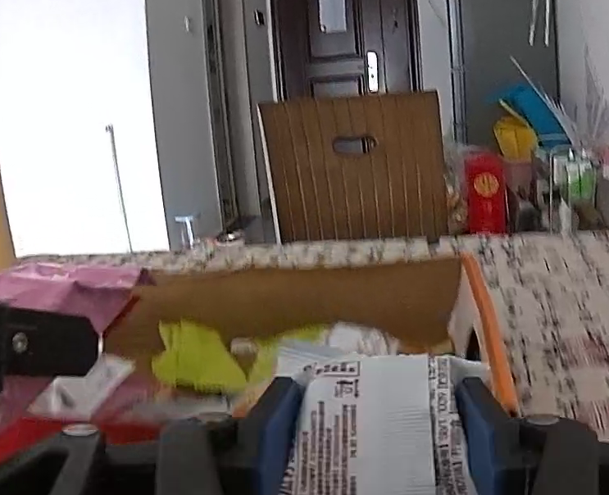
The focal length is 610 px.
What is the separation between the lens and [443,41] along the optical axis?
14.621ft

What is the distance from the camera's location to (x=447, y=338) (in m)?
0.453

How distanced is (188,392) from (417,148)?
102.9 centimetres

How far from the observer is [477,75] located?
290.7cm

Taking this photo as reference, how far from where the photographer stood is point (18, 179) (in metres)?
3.027

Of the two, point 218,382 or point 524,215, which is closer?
point 218,382

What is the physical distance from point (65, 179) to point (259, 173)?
63.61 inches

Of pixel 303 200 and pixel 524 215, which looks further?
pixel 524 215

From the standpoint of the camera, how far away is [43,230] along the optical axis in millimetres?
3082

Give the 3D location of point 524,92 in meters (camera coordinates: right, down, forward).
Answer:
(0.969, -0.697, 2.534)

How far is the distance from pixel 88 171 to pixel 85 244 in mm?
384

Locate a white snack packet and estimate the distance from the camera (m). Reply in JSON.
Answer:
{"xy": [377, 452], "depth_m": 0.118}

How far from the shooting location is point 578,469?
0.074m

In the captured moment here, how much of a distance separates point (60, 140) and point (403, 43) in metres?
2.784

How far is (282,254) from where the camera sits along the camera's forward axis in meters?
0.740

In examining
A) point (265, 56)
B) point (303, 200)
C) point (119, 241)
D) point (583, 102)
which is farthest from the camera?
point (265, 56)

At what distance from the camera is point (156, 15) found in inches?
111.19

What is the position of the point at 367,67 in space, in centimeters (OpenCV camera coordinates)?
(47.7, -141.6, 465.2)
